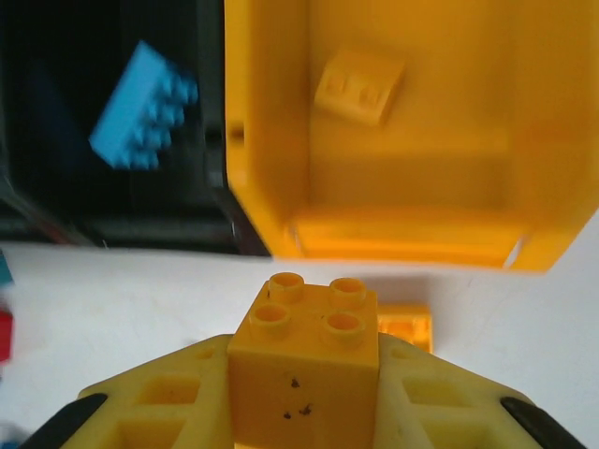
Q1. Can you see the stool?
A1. no

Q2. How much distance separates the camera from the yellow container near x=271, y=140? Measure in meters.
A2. 0.150 metres

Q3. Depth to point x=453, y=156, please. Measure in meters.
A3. 0.182 metres

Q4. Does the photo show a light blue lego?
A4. yes

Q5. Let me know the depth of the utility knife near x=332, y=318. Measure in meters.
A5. This image doesn't seem to have a utility knife in it.

